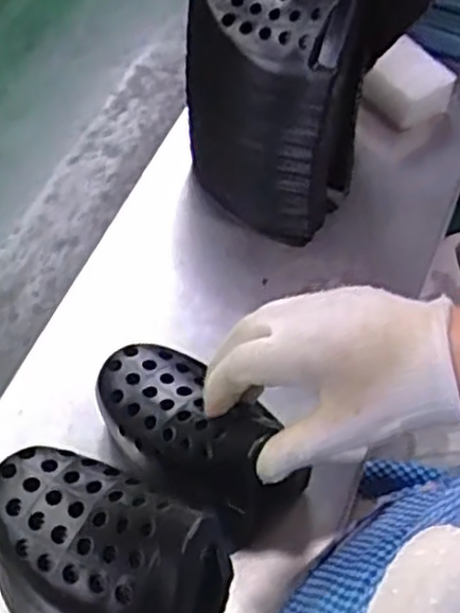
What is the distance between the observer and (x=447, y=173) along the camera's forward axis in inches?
28.42

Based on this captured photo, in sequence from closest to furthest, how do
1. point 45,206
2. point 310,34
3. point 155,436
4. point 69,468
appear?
point 69,468 < point 155,436 < point 310,34 < point 45,206

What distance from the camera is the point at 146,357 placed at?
0.46 meters

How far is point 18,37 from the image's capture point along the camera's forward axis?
0.82 meters

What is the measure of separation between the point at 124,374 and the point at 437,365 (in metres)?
0.18

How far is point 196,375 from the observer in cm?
46.0

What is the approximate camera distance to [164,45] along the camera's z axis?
0.78 m

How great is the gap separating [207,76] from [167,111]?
0.15m

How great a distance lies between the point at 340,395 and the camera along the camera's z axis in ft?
1.24

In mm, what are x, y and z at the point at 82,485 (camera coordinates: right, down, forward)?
(-74, 89, 377)

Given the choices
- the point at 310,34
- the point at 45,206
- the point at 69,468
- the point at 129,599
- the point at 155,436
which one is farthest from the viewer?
the point at 45,206

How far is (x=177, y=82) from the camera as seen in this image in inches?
29.94

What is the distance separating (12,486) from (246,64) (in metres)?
0.33

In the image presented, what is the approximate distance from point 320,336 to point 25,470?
162mm

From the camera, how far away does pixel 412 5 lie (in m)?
0.56

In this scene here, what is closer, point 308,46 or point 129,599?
point 129,599

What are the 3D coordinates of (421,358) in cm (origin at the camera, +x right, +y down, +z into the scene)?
(8.8, 2.6, 37.6)

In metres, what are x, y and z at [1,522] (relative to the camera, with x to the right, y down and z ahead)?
(-0.114, 0.107, 0.369)

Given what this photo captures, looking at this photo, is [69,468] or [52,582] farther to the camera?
[69,468]

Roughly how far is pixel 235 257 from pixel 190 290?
1.62 inches

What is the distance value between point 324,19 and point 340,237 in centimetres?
16.5

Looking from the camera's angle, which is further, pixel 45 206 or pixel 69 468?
pixel 45 206

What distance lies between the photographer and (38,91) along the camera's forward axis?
0.80 metres
